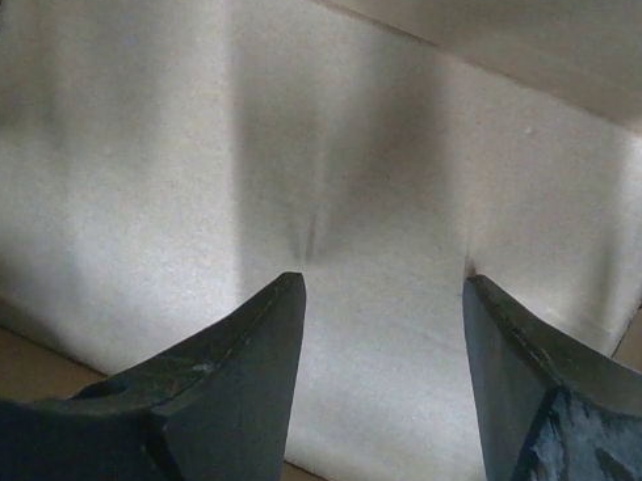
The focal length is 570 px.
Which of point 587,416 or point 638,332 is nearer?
point 587,416

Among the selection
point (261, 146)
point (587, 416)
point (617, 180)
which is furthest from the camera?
point (261, 146)

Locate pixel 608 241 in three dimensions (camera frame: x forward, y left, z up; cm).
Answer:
(13.7, -7.3, 0.0)

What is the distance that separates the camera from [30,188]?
0.178 m

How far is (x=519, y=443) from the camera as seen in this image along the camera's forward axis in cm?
8.8

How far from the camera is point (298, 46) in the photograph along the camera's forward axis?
0.478 ft

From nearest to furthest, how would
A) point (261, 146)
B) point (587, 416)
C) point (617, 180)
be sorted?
point (587, 416), point (617, 180), point (261, 146)

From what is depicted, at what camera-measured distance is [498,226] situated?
0.472 ft

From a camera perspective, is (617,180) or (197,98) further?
(197,98)

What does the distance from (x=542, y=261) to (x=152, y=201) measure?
110 mm

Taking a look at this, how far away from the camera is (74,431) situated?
47 mm

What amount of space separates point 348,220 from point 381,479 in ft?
0.265

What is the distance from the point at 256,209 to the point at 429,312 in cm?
5.6

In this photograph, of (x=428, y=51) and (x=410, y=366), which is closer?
(x=428, y=51)

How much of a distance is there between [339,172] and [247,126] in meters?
0.028

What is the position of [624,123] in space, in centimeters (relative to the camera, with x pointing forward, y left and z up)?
(12.7, -7.2, 2.8)

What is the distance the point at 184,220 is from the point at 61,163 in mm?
41

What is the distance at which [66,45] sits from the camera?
0.163 metres

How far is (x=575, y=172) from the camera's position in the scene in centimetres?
13.5

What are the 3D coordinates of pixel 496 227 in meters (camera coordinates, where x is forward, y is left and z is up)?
(0.144, -0.046, 0.003)

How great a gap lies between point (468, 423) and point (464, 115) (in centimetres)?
8.7

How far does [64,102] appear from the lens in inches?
6.60

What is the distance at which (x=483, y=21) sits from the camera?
0.110 meters
